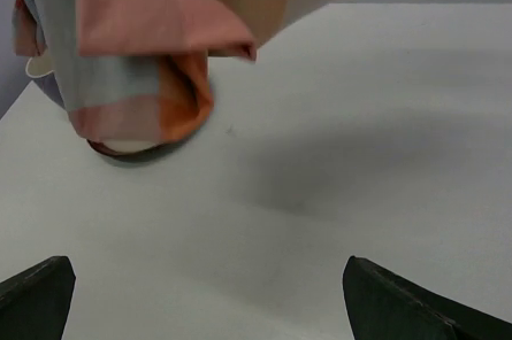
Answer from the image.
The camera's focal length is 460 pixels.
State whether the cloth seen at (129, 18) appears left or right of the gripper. left
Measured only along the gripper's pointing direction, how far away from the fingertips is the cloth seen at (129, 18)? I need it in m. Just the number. 0.190
